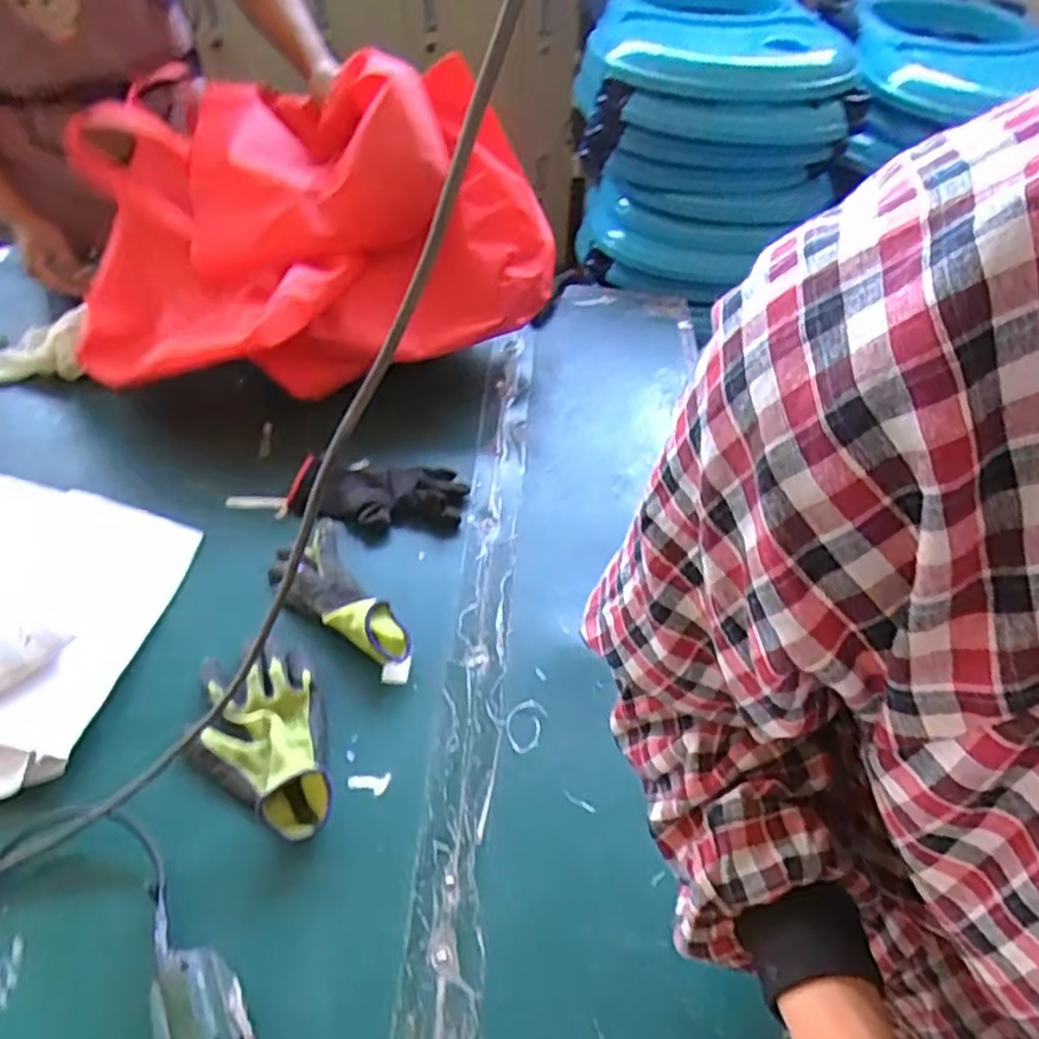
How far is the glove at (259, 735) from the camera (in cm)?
62.9
